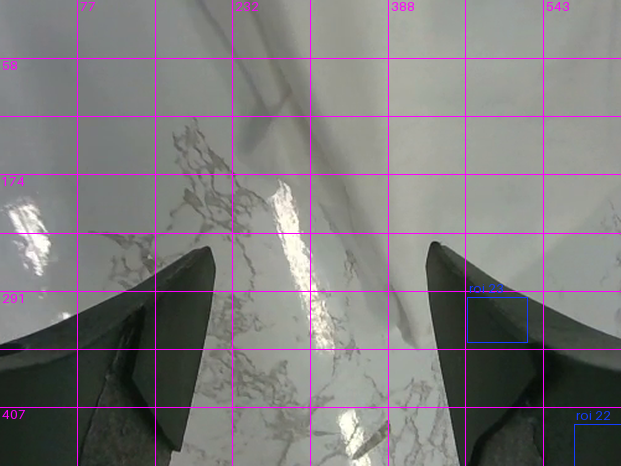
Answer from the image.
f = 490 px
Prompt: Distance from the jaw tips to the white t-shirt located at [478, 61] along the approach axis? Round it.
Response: 5 inches

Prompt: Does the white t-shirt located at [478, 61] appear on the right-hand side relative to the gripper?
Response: Yes

